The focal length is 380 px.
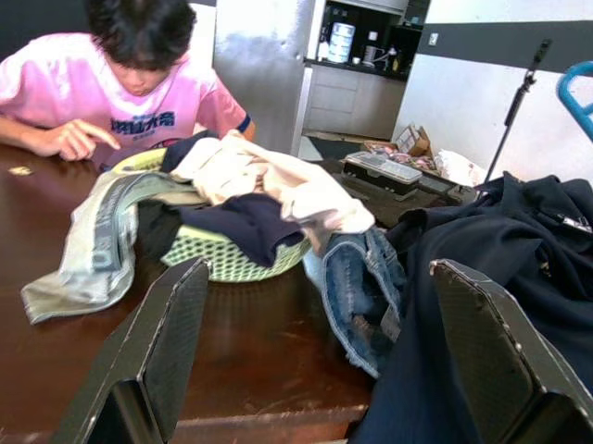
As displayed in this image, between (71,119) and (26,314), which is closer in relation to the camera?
(26,314)

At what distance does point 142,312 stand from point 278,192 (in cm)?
33.0

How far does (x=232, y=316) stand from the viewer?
0.36 meters

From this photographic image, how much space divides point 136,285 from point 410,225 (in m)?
0.31

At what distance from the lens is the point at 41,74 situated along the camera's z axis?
719 millimetres

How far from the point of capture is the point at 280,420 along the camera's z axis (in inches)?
11.15

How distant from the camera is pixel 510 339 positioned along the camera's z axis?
7.3 centimetres

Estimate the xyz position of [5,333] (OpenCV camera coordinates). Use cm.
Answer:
(-23.6, 9.1, 29.9)

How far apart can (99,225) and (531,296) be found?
370mm

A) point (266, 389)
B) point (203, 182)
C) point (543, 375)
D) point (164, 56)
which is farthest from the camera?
point (164, 56)

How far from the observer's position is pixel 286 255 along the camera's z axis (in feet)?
1.32

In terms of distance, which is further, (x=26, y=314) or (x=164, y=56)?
(x=164, y=56)

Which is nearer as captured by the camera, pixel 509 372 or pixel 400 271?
pixel 509 372

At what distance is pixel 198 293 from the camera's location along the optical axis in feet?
0.33

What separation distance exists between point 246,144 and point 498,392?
1.479 feet

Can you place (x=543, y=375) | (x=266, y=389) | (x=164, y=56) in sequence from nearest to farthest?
1. (x=543, y=375)
2. (x=266, y=389)
3. (x=164, y=56)

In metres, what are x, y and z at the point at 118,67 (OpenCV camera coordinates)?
(-0.335, -0.280, 0.689)

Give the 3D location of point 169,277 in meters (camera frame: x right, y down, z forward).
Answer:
(-0.032, 0.014, 0.092)

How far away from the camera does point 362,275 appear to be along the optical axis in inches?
13.61

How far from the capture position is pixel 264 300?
39.4 cm

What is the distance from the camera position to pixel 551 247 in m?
0.31

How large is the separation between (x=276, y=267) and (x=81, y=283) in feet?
0.62

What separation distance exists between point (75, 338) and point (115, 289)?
0.06 m
